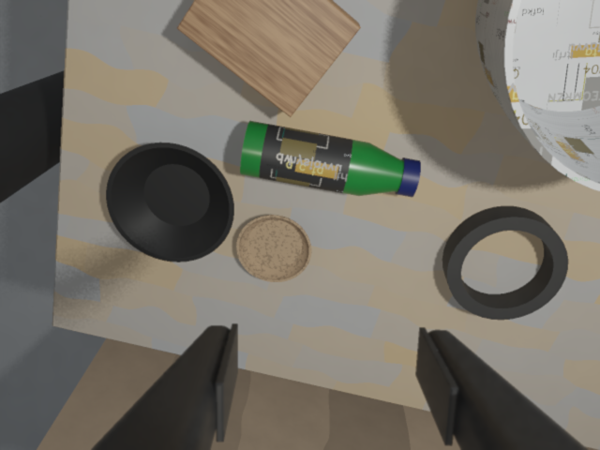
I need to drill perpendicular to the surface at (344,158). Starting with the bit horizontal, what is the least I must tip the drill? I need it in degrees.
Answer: 58
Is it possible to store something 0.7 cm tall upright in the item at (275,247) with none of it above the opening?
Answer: Yes
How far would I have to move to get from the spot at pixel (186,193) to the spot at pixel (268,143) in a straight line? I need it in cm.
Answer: 10.1
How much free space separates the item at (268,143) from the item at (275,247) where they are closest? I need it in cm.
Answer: 3.6
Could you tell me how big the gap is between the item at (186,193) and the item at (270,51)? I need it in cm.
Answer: 7.1
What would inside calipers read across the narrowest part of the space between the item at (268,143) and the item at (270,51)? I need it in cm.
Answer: 1.4
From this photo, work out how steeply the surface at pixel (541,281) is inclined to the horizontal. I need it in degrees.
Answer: 90
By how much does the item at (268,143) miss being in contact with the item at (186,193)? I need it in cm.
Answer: 1.3
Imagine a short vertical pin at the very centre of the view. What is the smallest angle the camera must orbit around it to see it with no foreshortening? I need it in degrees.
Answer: 65
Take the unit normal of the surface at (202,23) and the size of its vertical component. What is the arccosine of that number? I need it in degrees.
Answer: 0
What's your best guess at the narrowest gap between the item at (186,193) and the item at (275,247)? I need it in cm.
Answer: 1.6
